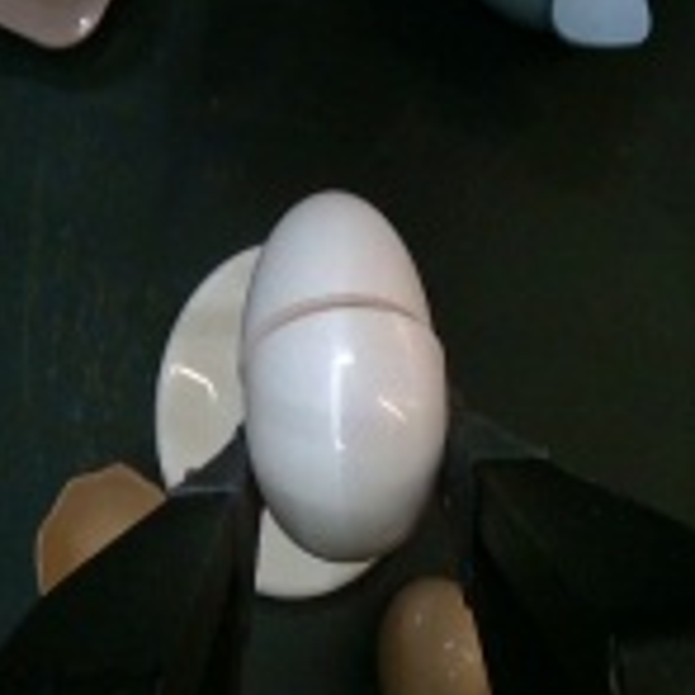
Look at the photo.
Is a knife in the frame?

no

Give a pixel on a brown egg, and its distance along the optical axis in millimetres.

(432, 664), 244 millimeters

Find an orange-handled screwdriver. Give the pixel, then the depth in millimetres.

no orange-handled screwdriver in view

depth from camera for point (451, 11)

320 millimeters

